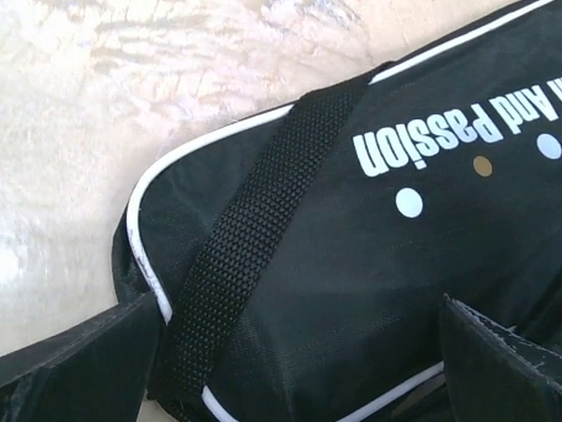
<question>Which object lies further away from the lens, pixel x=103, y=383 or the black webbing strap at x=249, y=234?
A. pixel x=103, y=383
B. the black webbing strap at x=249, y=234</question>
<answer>B.</answer>
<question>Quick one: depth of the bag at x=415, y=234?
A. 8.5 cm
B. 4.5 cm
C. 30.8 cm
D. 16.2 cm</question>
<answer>D.</answer>
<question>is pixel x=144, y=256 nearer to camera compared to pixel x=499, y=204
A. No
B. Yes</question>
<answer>B.</answer>
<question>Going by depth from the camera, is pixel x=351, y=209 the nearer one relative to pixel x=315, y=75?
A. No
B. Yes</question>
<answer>B.</answer>
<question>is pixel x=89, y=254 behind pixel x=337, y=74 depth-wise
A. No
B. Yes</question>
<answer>A.</answer>
